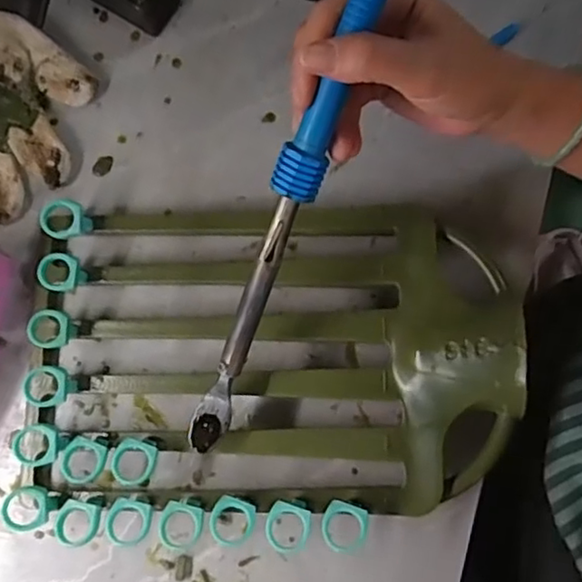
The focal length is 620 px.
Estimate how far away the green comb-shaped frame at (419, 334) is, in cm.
40.3
